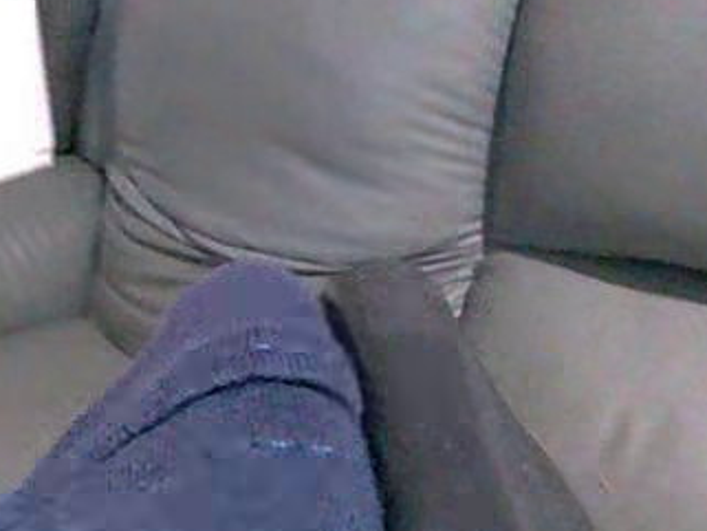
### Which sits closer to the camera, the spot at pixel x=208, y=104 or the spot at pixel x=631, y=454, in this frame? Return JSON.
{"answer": "spot at pixel x=631, y=454"}

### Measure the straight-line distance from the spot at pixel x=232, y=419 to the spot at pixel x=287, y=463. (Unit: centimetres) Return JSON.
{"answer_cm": 0.6}

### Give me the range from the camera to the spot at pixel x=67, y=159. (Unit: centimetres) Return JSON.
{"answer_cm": 106.7}

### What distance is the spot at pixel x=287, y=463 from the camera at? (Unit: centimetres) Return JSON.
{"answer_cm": 6.6}

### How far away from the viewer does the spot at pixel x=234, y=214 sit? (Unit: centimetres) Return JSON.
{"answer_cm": 84.6}

